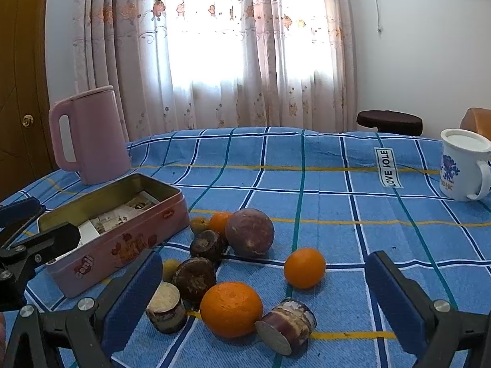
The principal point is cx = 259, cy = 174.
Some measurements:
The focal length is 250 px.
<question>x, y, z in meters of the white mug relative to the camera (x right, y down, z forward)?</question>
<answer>(0.302, -0.022, 0.276)</answer>
